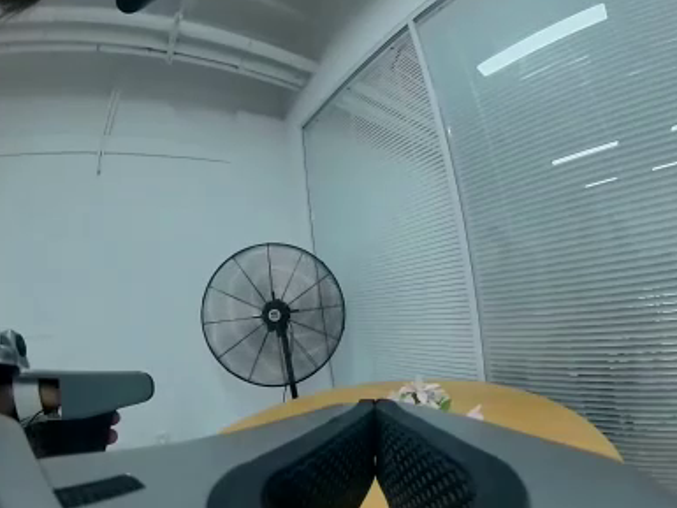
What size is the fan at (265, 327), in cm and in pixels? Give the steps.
Real size: about 75.7 cm
Edges: (241, 376), (304, 250)
Apparent size = sqrt((304 - 241)^2 + (376 - 250)^2) = 141 px
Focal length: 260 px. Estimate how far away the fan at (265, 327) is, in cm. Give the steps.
Distance from the camera = focal length * real size / apparent size = 260 * 75.7 / 141 = 139.6 cm
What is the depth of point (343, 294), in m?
1.556
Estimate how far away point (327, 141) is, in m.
1.630
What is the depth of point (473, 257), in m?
0.959
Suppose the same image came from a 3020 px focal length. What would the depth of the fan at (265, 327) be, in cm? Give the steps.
Distance from the camera = focal length * real size / apparent size = 3020 * 75.7 / 141 = 1621.4 cm
